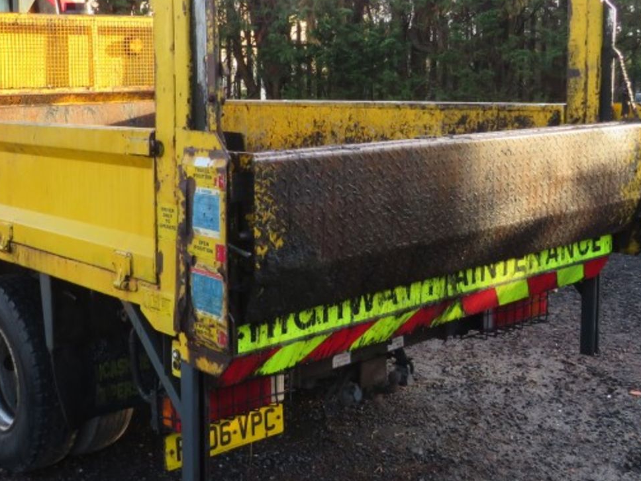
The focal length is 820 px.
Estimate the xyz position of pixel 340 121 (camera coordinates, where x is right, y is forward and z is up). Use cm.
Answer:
(10, 437, 64)

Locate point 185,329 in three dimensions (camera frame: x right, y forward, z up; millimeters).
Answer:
(-383, 2325, -250)

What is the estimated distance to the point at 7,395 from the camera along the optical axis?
3507 millimetres

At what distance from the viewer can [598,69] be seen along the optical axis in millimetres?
3671

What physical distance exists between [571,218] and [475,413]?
4.23ft

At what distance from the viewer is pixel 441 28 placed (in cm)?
968

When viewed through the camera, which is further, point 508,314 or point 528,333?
point 528,333

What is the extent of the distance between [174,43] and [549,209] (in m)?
1.55

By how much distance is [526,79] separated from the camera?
9.36m

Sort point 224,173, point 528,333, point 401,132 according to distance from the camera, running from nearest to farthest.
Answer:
1. point 224,173
2. point 401,132
3. point 528,333

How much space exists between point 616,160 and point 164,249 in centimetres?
193

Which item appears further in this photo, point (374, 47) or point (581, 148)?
point (374, 47)

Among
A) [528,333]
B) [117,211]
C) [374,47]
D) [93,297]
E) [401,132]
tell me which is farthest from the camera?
[374,47]

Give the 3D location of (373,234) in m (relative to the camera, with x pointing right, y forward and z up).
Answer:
(0.16, 2.47, 0.02)

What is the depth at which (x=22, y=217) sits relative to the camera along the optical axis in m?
3.01

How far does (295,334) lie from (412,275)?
18.2 inches

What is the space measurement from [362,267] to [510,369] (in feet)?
8.00

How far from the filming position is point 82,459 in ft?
11.8

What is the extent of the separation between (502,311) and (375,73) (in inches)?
277

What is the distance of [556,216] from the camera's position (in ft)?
10.2

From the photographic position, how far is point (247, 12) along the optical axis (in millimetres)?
10476

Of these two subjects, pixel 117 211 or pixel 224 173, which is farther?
pixel 117 211

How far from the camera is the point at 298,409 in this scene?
13.4 feet
